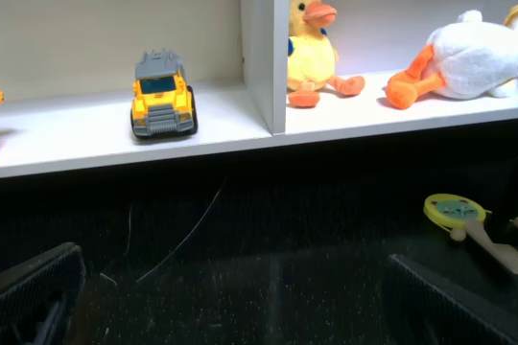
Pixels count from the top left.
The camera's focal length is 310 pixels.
the yellow truck at column 163, row 94, width
(Unit: cm) Answer in a sentence. The width of the yellow truck at column 163, row 94 is 5.5 cm.
What's the range from the camera to the shelf at column 59, row 125? (Unit: cm) Answer in a sentence. Seen from the camera, the shelf at column 59, row 125 lies at a depth of 36.5 cm.
